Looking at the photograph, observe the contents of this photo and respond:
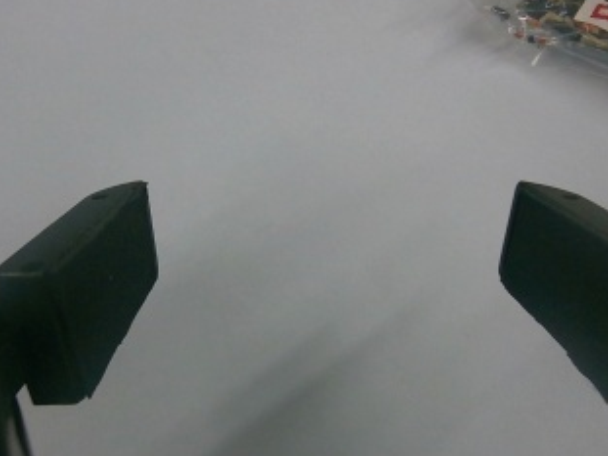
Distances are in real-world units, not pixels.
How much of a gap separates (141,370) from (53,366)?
75 millimetres

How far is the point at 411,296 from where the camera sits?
0.509 ft

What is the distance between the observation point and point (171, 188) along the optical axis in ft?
0.571

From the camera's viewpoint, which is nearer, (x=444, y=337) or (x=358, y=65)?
(x=444, y=337)

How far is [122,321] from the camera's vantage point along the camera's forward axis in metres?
0.084

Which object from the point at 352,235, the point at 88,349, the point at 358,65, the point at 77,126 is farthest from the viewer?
the point at 358,65

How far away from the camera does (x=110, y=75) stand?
0.207 m

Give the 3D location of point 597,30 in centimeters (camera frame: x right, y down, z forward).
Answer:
(15.3, -10.3, 22.0)

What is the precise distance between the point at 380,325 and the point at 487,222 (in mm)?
65

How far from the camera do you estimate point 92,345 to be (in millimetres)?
74

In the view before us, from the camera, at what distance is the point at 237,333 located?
14.5cm

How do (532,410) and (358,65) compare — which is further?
(358,65)

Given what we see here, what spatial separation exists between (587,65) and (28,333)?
10.19 inches

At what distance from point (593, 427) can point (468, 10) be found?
0.222 metres

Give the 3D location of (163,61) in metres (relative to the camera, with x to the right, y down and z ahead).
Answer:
(-0.071, -0.084, 0.213)

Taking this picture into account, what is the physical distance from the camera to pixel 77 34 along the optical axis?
0.222 m

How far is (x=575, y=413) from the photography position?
0.137 meters

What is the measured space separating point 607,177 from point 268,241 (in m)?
0.153

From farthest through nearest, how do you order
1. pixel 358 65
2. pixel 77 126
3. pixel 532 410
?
pixel 358 65
pixel 77 126
pixel 532 410

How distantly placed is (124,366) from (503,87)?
213 mm

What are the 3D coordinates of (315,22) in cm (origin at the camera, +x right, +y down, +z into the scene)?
(0.7, -11.4, 23.5)

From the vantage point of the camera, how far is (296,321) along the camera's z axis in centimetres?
14.8

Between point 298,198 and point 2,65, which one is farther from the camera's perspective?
point 2,65
